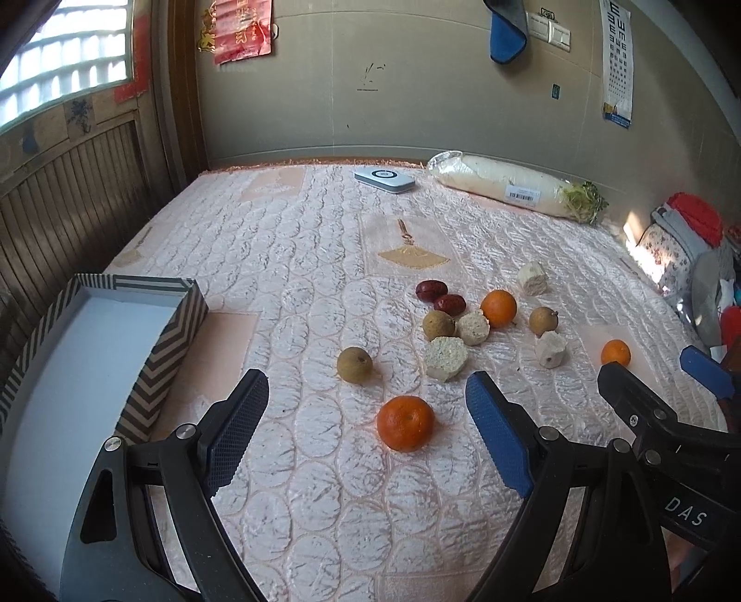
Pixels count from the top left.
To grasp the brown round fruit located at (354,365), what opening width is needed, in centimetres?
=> 2.4
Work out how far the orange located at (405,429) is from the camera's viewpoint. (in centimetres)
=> 14.3
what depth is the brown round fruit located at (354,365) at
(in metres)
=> 0.178
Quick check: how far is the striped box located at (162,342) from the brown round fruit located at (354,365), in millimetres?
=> 138
